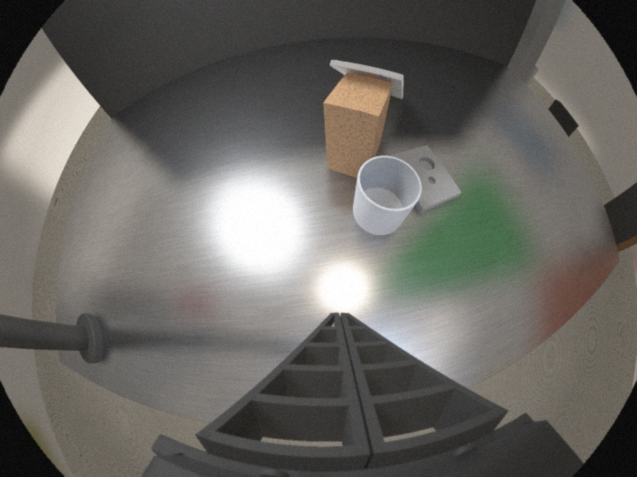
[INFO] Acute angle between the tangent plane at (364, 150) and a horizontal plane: 90 deg
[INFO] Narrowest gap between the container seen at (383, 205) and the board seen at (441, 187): 1.6 centimetres
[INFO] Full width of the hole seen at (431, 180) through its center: 1.1 centimetres
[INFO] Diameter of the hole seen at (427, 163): 2.2 centimetres
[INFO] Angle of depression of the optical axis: 71 deg
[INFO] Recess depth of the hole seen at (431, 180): 0.6 centimetres
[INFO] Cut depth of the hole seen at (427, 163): 0.9 centimetres
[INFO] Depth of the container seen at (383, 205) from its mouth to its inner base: 5.5 centimetres
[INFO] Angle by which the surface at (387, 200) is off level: 0 deg
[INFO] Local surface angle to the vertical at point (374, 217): 0 deg
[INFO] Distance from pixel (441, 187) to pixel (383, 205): 8.2 centimetres
